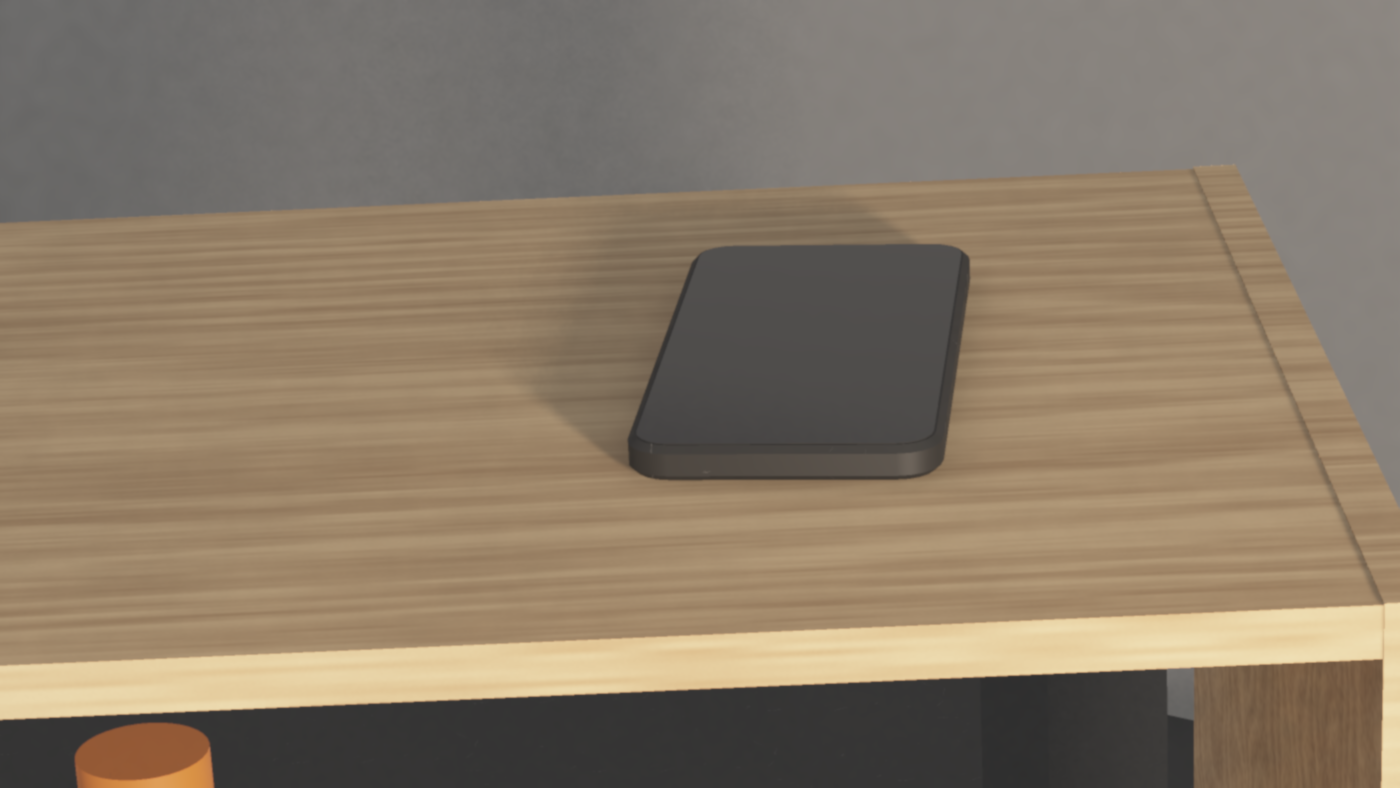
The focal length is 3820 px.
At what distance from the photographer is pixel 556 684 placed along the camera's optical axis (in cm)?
74.1

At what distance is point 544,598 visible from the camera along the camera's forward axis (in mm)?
758

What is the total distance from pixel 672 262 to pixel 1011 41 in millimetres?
2735

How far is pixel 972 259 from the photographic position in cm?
94.9

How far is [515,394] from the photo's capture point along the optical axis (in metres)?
0.871

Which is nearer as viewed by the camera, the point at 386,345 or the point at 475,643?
the point at 475,643

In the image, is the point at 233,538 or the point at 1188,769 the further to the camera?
the point at 1188,769

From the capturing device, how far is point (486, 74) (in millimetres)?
4028

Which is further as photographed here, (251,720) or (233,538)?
(251,720)

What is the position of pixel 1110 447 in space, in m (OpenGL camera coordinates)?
(0.088, -0.012, -0.822)

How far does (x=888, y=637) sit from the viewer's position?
73.8cm

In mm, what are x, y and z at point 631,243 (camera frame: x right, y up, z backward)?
(-17, 38, -974)

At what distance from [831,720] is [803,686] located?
8.9 centimetres

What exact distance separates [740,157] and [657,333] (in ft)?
9.780

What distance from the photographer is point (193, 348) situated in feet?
2.993

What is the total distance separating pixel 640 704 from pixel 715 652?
10.355 feet

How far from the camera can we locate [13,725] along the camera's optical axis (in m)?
3.906
